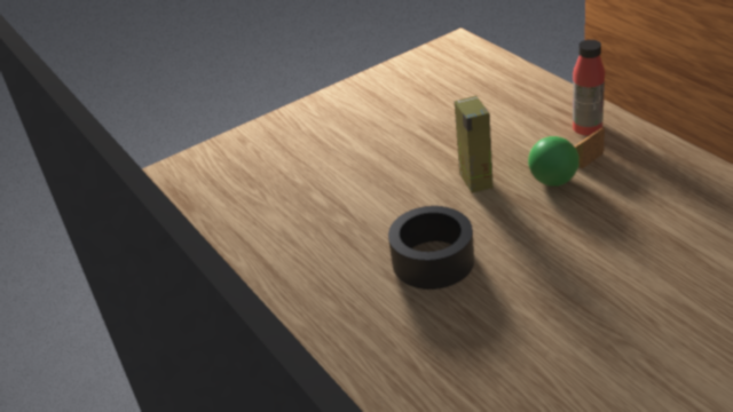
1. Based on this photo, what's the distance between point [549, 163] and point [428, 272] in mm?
236 mm
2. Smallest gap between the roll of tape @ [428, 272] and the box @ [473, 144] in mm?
92 mm
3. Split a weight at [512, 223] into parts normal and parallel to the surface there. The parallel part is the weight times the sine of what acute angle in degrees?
0°
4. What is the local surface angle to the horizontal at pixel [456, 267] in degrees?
90°
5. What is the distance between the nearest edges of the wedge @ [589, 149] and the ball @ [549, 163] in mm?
13 mm
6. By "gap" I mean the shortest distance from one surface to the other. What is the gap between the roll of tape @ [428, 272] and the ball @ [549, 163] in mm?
137 mm
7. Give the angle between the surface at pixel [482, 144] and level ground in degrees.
90°
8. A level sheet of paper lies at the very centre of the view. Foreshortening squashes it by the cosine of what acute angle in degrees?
53°
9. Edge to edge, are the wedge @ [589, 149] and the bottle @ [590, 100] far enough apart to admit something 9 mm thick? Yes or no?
Yes
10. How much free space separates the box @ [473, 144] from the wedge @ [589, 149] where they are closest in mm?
107 mm
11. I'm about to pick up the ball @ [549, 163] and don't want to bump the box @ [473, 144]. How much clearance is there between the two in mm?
48 mm
